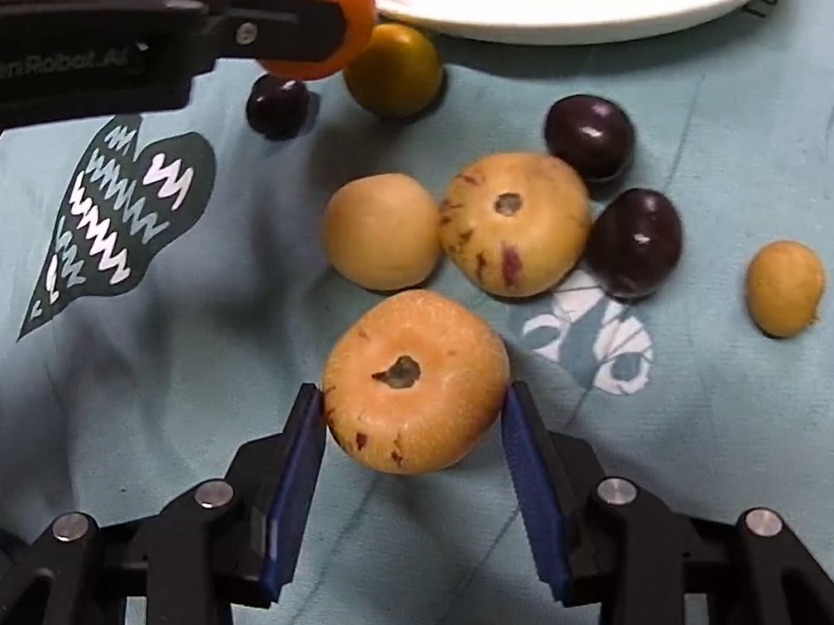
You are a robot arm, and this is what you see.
Input: If the items were listed from top to bottom as they appear in the image, would the small yellow fruit at (x=784, y=278) come before the speckled tan fruit at (x=417, y=379)?
Output: yes
Input: If the camera were centred on the small yellow fruit at (x=784, y=278) and should pan to centre the speckled tan fruit at (x=417, y=379), which pan direction would be an error, right or left?
Output: right
Input: If things can only be pushed rightward in the camera's view, which of the speckled tan fruit at (x=417, y=379) or the small yellow fruit at (x=784, y=278) should be pushed to widen the gap between them?
Output: the small yellow fruit
